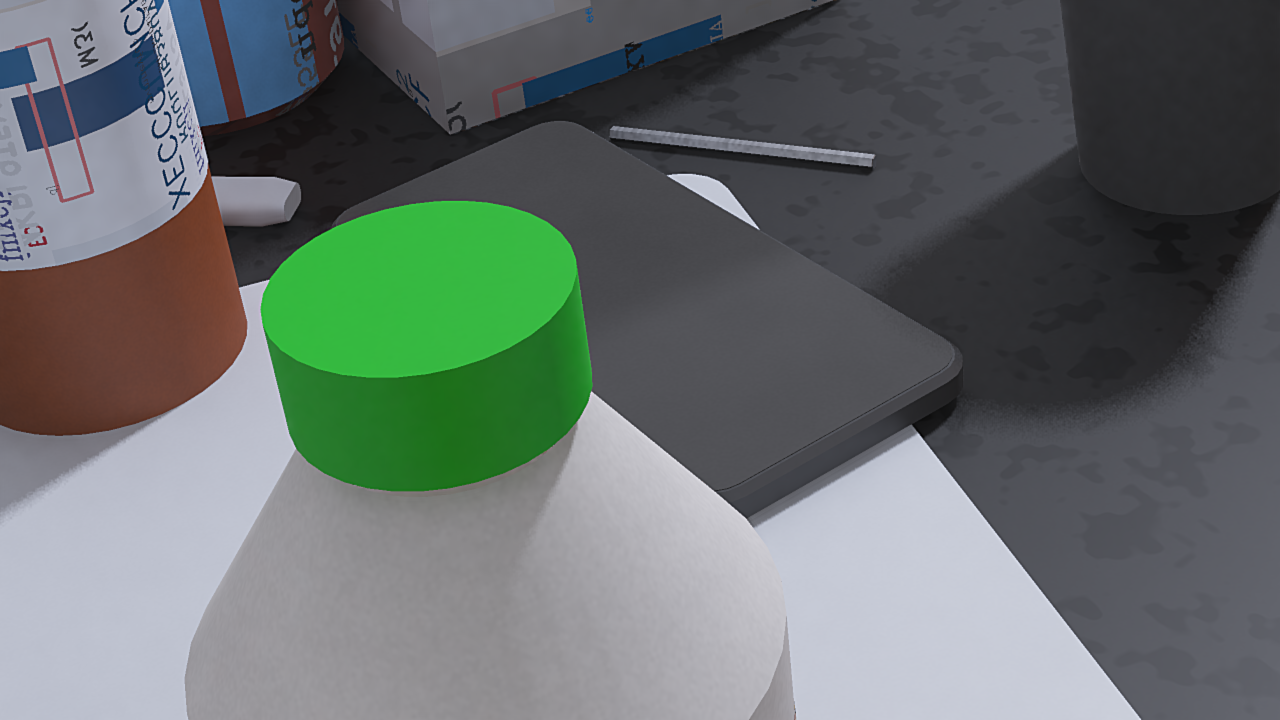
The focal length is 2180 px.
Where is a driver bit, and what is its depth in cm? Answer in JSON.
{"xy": [743, 148], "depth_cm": 50.5}
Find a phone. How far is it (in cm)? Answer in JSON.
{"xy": [707, 317], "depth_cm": 43.7}
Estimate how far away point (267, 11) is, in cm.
52.6
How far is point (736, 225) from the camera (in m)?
0.464
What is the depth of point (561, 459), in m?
0.208
